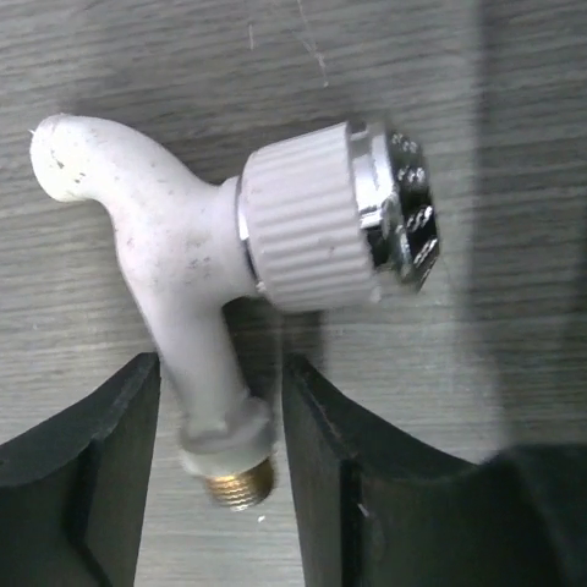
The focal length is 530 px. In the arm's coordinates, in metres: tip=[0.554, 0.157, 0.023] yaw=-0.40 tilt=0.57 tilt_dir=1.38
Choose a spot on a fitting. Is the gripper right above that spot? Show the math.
Fitting: at (286, 235)
Spot straight below the gripper: (217, 364)
Offset right in the picture ≈ 0.019 m
Offset up in the picture ≈ 0.043 m
Picture right, in the arm's axes = (cos(yaw), sin(yaw)) = (cos(-0.40), sin(-0.40)) = (0.921, -0.389)
Picture up, in the arm's axes = (-sin(yaw), cos(yaw)) = (0.389, 0.921)
Move = offset right × picture right + offset up × picture up = 0.019 × (0.921, -0.389) + 0.043 × (0.389, 0.921) = (0.034, 0.032) m
Target = tip + move = (0.554, 0.157) + (0.034, 0.032) = (0.588, 0.189) m
Length of the move = √(0.034² + 0.032²) = 0.047 m
Lined up (within 0.02 m)? 0.047 ≥ 0.02, so no
